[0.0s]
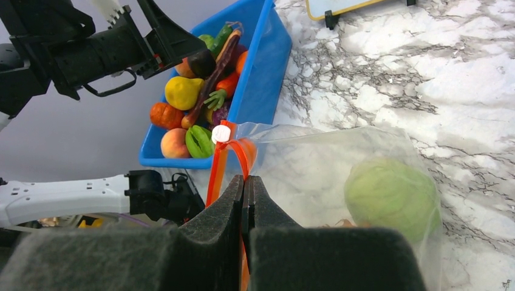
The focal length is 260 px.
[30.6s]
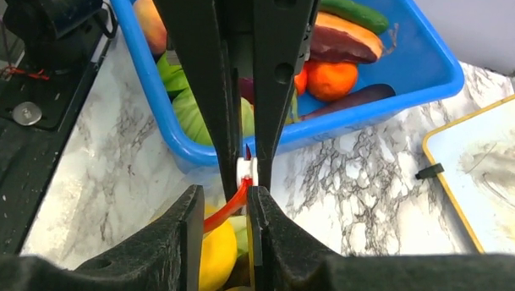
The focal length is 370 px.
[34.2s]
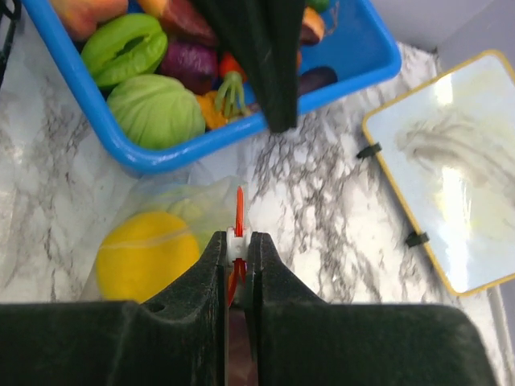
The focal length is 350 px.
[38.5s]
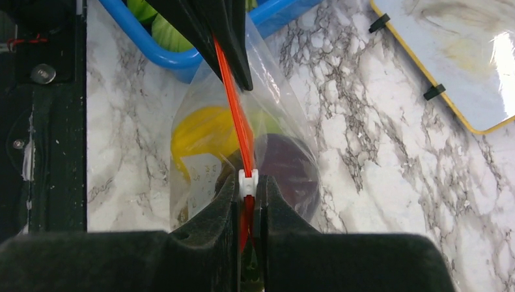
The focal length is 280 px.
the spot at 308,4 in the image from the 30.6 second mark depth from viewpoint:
5.0 inches
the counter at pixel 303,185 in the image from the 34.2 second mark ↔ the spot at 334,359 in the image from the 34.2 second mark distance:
17.9 inches
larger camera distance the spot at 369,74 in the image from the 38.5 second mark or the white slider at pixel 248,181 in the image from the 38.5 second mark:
the spot at 369,74 in the image from the 38.5 second mark
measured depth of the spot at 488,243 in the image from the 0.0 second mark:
10.4 inches
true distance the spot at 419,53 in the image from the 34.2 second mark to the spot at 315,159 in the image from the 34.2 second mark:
15.5 inches
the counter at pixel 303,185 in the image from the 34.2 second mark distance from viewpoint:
18.9 inches
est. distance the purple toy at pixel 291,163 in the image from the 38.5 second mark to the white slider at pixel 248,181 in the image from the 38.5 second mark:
1.9 inches
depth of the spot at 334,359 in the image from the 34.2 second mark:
1.2 inches
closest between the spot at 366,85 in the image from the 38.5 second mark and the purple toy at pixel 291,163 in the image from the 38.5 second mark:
the purple toy at pixel 291,163 in the image from the 38.5 second mark
